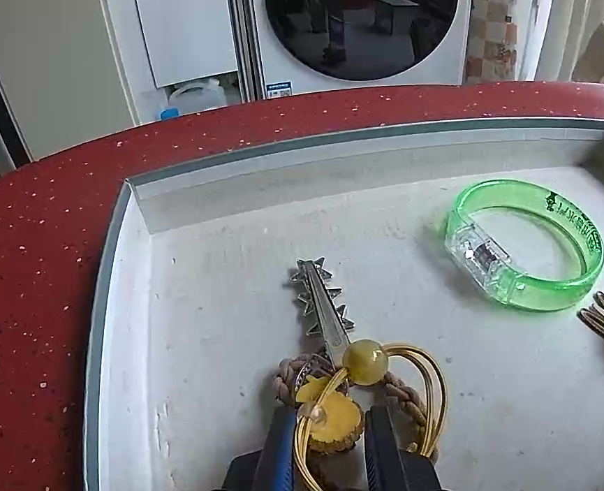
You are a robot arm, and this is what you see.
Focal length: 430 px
<question>Give the pixel coordinates of the shallow grey tray. Don't guess: give "absent" if it isn't shown.</question>
<answer>column 133, row 223</answer>
<question>What's the z-distance of the point at column 54, row 34 from the camera? A rough figure will do. Spell it out.</question>
<answer>sixty-four centimetres</answer>
<question>Could you check which is nearer to the camera, the point at column 291, row 273 or the point at column 501, row 77?</question>
<answer>the point at column 291, row 273</answer>
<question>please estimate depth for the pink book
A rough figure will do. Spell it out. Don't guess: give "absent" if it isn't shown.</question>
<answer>absent</answer>
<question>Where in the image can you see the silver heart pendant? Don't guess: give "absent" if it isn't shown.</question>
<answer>absent</answer>
